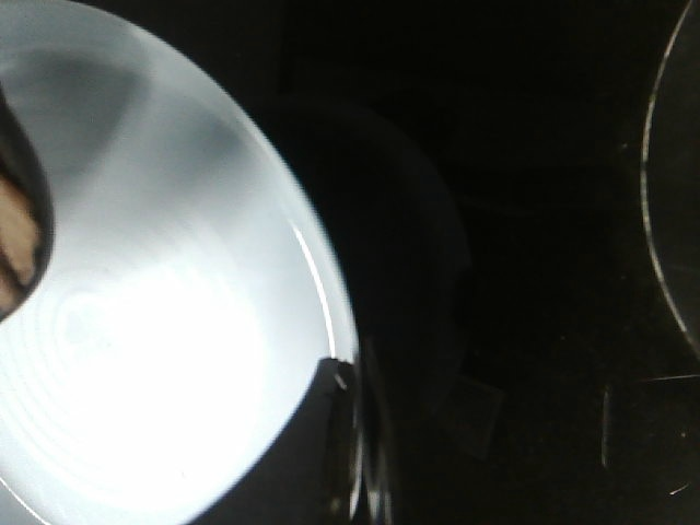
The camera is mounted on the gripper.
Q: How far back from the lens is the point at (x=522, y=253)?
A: about 15.7 centimeters
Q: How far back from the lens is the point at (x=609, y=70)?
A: about 14.4 centimeters
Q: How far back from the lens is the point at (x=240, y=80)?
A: about 18.6 centimeters
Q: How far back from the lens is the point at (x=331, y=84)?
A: about 17.3 centimeters
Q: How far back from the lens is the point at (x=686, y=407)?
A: about 14.6 centimeters
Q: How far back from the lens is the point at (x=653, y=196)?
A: about 13.9 centimeters
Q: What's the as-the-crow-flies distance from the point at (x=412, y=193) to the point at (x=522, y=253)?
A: about 3.7 centimeters
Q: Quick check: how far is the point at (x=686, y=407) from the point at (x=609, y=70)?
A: about 9.2 centimeters
